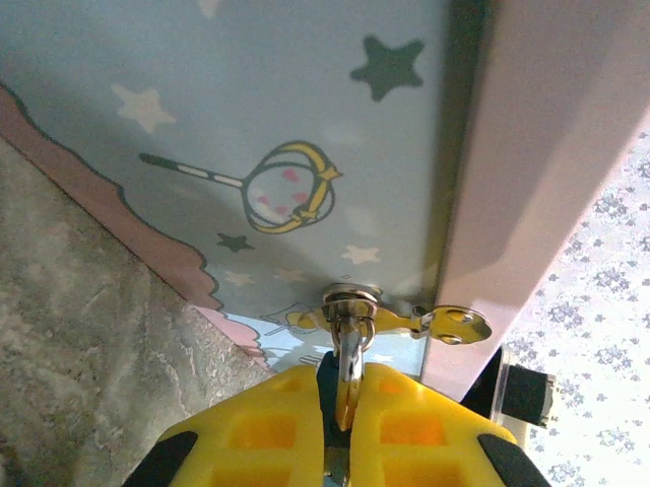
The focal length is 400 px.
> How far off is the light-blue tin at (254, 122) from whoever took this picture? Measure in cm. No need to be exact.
5 cm
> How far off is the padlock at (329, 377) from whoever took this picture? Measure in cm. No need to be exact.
9 cm
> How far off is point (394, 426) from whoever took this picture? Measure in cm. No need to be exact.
7 cm
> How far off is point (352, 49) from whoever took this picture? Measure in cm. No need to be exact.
4 cm
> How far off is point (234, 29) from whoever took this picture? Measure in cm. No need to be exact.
4 cm
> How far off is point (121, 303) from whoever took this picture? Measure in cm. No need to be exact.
8 cm
